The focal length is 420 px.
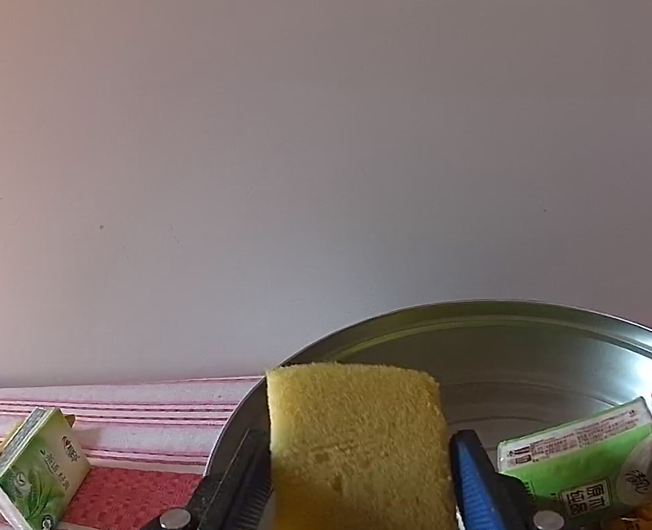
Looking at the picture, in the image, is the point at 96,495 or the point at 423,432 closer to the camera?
the point at 423,432

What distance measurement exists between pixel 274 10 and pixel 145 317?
0.818ft

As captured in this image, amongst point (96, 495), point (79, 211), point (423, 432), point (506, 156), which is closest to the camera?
point (423, 432)

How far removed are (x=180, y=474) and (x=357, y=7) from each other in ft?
1.026

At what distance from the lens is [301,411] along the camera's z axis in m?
0.100

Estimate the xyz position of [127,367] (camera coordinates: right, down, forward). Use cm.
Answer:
(-17.9, 8.5, 33.4)

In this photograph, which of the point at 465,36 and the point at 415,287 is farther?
the point at 415,287

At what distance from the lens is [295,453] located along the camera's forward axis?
0.306 feet

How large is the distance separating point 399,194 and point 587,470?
20.4 centimetres

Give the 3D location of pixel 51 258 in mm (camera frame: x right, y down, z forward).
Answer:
(-237, -15, 304)

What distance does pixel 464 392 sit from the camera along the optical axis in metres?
0.242

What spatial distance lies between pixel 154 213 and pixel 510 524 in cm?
29.1

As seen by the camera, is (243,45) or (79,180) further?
(79,180)

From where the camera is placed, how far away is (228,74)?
0.833ft

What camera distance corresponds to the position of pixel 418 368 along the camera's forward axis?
0.243m

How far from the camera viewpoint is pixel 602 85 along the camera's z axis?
23.6cm

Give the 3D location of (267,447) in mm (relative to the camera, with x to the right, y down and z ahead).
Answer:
(-15, 45, 95)

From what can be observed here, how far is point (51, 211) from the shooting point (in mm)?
290

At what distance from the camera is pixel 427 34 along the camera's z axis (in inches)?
9.38

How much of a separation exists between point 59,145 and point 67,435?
8.47 inches

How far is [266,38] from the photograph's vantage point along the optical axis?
0.245 m

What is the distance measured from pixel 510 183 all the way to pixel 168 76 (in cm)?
24.8

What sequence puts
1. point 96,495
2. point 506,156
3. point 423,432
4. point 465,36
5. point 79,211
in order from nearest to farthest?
point 423,432 → point 96,495 → point 465,36 → point 506,156 → point 79,211
